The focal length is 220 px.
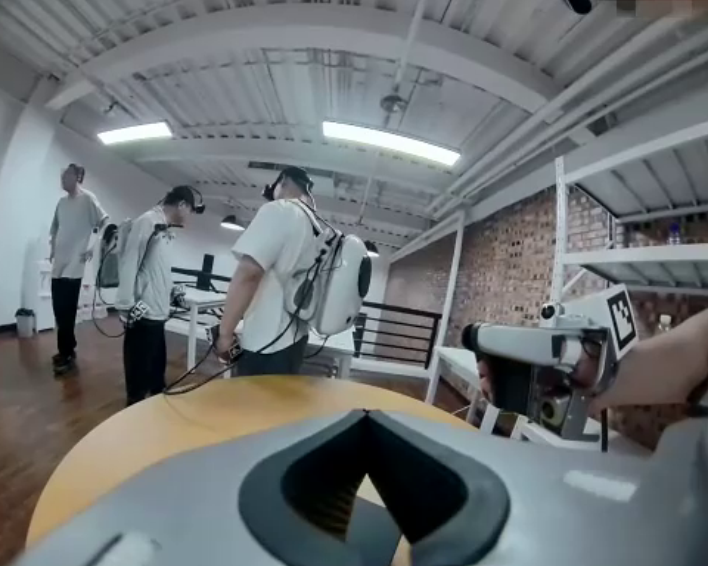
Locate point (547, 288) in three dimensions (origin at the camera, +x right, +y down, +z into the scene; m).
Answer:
(1.621, 0.014, 1.510)

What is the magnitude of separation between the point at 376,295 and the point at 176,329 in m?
4.073

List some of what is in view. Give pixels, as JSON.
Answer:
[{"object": "table", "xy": [137, 437]}]

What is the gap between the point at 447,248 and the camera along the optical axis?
11.333 ft

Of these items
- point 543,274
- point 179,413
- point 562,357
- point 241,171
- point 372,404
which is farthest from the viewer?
point 241,171

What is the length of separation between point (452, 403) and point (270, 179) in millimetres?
4454

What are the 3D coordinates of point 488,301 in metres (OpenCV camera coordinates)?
(1.522, 0.189, 2.272)

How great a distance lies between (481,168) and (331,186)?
2.097 metres

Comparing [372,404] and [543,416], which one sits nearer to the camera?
[543,416]

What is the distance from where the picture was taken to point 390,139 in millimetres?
1628

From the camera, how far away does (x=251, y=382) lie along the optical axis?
2.201 feet

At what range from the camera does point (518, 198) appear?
1.993 m

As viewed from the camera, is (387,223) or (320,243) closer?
(320,243)

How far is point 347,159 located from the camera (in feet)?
8.923

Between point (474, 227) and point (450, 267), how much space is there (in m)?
0.710

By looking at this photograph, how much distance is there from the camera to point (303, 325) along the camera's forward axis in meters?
0.900

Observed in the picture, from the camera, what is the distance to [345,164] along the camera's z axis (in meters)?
2.728

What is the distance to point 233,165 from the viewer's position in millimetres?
3380
